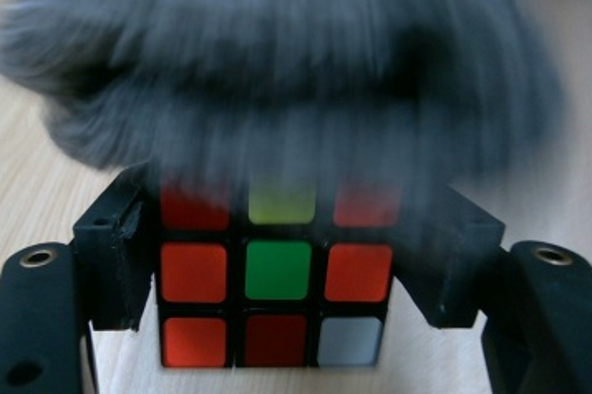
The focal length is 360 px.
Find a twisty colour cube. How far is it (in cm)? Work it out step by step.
Location: (276, 283)
Endpoints: (156, 272), (390, 272)
Span in pixels = 390 - 156 = 234 px
Actual span ~ 5.5 cm
Distance = focal length * actual span / span in pixels = 360 * 5.5 / 234 = 8.5 cm
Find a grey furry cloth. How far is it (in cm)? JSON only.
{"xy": [267, 88], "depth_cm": 7.6}
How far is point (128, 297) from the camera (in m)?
0.08
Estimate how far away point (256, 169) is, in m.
0.07
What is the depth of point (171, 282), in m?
0.09
